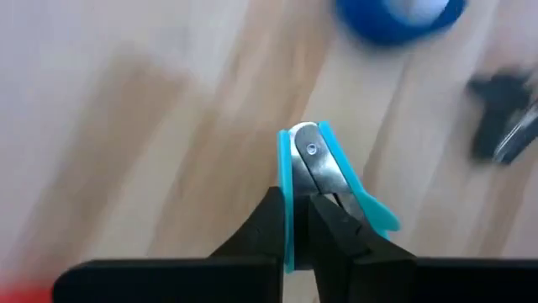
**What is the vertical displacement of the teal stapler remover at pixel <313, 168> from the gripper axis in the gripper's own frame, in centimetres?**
1.3 cm up

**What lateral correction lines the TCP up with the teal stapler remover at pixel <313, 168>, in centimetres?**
0.7 cm to the right

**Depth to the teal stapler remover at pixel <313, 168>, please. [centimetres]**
approximately 10.9 cm

